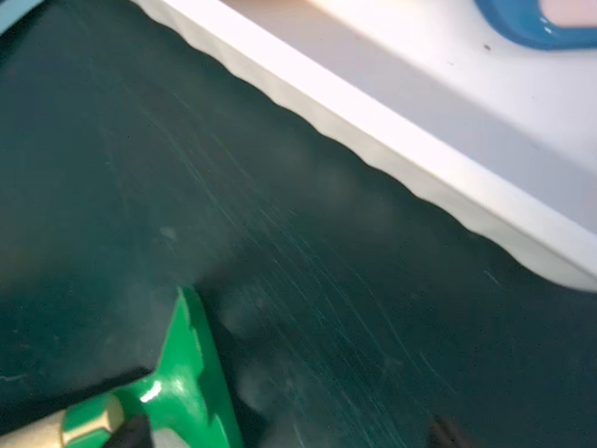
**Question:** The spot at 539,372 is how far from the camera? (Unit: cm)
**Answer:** 16.5 centimeters.

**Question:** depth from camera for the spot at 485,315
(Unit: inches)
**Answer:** 6.6 inches.

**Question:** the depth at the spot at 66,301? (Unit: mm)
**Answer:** 164 millimeters.

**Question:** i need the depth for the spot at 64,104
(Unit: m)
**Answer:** 0.182 meters.

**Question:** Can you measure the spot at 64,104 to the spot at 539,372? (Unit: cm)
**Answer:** 23.5 centimeters.

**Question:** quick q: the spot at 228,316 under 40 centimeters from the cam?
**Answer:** Yes.

